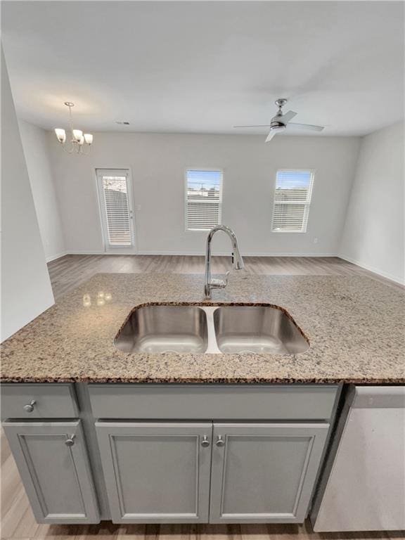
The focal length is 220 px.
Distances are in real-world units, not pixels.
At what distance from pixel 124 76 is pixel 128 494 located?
12.6 feet

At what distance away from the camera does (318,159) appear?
5.33 m

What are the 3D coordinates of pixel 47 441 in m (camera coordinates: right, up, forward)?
(-0.54, -0.60, 0.75)

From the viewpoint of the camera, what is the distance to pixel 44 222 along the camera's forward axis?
195 inches

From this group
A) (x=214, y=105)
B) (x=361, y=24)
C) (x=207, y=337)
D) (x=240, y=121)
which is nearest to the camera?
(x=207, y=337)

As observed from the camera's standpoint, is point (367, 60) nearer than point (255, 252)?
Yes

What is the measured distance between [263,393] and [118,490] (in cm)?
71

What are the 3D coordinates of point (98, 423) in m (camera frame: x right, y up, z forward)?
(-0.35, -0.51, 0.72)

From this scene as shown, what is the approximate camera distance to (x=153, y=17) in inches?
71.5

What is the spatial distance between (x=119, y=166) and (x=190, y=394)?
577 cm

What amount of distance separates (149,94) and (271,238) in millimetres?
4136

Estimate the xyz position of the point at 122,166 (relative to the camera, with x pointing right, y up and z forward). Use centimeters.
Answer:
(-194, 252, 526)

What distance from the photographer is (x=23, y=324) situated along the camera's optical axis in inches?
80.3

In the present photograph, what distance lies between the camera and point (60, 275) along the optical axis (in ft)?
13.9

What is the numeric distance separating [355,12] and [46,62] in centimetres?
309

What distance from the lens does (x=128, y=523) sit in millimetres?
918

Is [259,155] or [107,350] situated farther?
[259,155]

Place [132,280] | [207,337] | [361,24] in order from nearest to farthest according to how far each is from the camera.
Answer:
[207,337]
[132,280]
[361,24]

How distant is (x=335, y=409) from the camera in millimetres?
734

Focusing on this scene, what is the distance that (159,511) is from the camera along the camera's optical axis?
0.88 metres

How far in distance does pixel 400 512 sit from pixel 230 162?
18.7 ft

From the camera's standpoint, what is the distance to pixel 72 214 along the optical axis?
5.50m

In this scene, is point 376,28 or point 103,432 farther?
point 376,28
